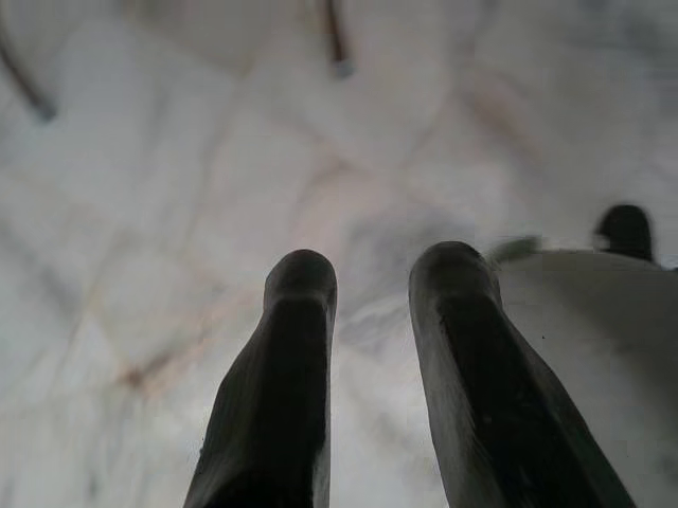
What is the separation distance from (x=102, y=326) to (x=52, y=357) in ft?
0.351

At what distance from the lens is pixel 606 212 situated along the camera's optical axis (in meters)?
0.580

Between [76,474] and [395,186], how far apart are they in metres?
0.699

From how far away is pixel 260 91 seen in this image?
0.607 metres

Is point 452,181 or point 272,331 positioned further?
point 452,181

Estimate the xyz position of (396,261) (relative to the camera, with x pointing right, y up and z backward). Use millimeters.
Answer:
(77, -11, -609)

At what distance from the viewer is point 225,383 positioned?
0.066 metres

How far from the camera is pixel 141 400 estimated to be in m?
0.678

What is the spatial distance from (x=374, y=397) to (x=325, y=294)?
1.927 feet

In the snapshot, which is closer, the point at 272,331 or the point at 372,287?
the point at 272,331

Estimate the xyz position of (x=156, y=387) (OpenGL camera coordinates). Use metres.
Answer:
(-0.291, -0.210, -0.672)

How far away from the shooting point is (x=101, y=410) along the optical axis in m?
0.689

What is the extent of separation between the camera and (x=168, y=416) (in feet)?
2.216

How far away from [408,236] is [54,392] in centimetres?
62.2

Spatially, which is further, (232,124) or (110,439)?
(110,439)

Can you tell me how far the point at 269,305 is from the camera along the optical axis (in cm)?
7.8

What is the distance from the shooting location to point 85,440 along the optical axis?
0.699 m
